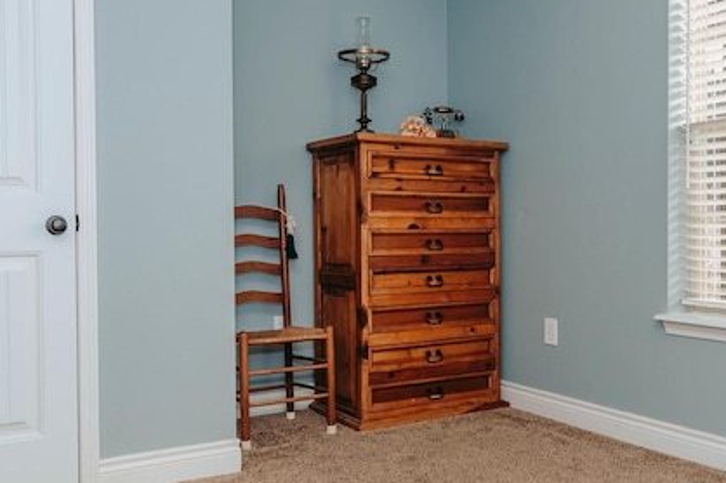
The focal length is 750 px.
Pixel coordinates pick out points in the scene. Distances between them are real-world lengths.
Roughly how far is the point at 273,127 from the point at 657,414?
2.08m

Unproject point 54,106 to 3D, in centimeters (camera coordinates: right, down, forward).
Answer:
(-97, -43, 242)

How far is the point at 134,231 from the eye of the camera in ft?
8.34

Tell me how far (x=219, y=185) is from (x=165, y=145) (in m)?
0.23

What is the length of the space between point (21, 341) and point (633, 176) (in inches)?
90.6

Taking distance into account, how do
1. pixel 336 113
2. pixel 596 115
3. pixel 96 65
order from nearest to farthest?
pixel 96 65 < pixel 596 115 < pixel 336 113

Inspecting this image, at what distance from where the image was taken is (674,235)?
112 inches

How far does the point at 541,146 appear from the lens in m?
3.45

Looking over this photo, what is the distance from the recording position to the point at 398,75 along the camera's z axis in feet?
12.8

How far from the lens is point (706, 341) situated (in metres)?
2.71

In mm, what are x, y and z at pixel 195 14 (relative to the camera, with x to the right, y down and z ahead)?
(-580, -786, 2639)

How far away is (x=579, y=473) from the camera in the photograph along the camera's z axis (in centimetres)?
262

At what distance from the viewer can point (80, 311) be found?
2.45 meters

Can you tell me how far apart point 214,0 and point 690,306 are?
2.08 m

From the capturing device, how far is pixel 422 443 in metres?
3.00

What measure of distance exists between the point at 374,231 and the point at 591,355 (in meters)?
1.07

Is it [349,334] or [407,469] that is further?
[349,334]

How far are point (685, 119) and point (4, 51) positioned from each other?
2.37 metres

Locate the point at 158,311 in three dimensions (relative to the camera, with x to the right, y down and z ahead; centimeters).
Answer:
(-69, 24, 259)

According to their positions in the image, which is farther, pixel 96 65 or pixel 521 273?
pixel 521 273

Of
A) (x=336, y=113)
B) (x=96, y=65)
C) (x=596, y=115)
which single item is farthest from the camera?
(x=336, y=113)

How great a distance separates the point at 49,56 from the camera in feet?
7.90

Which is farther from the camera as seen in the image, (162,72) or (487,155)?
(487,155)
